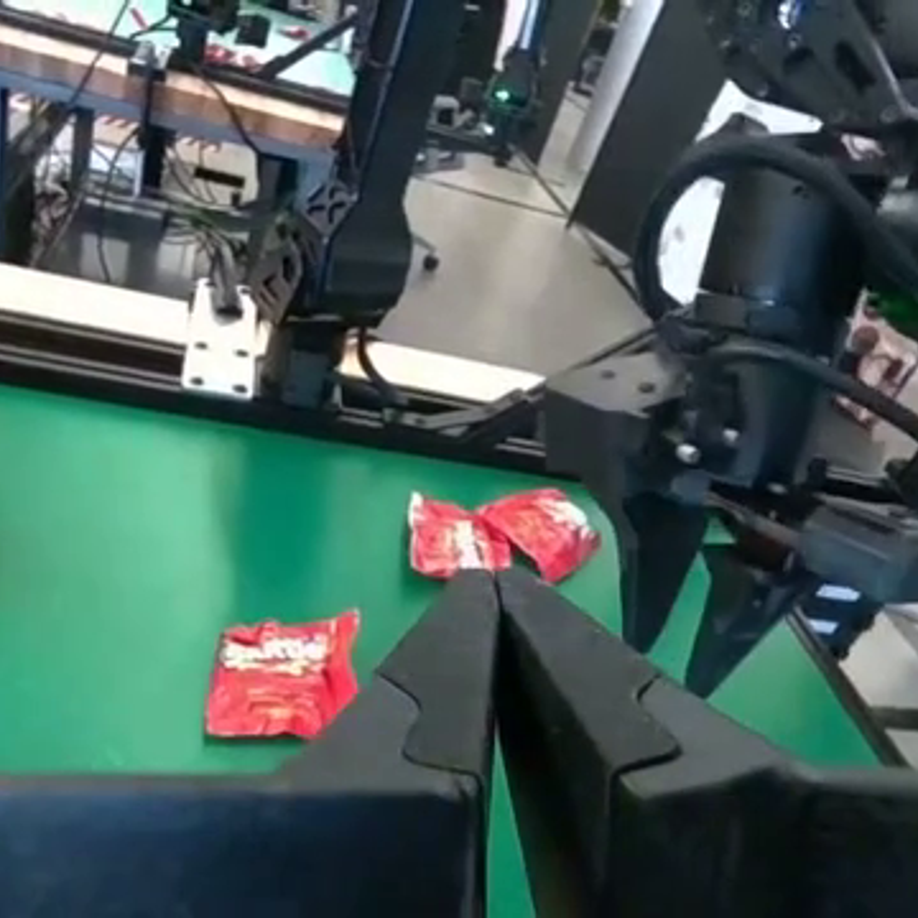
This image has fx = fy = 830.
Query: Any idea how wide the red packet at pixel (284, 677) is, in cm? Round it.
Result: about 7 cm
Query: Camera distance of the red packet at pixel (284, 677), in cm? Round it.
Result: about 40 cm
